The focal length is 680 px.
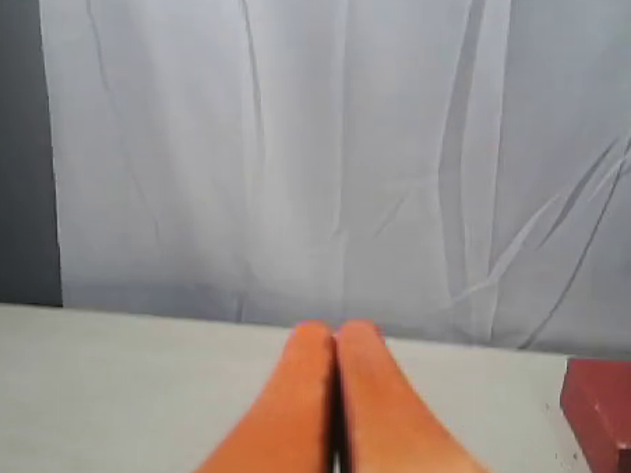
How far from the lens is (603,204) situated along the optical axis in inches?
26.19

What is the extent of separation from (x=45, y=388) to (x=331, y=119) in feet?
1.130

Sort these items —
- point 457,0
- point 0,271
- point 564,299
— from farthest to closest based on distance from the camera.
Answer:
point 0,271, point 564,299, point 457,0

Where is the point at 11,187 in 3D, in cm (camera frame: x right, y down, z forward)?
(-32.0, -5.2, 73.5)

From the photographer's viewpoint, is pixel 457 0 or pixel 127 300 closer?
pixel 457 0

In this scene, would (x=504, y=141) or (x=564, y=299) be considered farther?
(x=564, y=299)

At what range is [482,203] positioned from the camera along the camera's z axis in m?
0.675

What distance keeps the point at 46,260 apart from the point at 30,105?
171mm

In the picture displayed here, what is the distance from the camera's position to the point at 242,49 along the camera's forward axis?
63.8 centimetres

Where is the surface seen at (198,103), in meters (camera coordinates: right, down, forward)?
(-0.113, -0.129, 0.663)

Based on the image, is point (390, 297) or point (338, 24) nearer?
point (338, 24)

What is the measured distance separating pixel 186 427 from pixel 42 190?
326 mm

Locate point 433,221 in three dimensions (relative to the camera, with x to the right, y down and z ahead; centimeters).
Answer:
(11.8, -1.5, 68.7)

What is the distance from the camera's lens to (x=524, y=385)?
64.2 centimetres

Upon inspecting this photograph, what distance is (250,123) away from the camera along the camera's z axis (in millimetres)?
665

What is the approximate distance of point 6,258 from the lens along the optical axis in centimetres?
76.6

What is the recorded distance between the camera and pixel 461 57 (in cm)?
62.1

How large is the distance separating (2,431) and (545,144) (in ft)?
1.710

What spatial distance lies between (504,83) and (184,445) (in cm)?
41.6

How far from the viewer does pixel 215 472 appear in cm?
7.5

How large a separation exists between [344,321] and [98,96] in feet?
1.116

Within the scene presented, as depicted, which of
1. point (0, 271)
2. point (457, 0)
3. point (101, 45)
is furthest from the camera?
point (0, 271)

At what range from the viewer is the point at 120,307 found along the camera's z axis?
761 mm
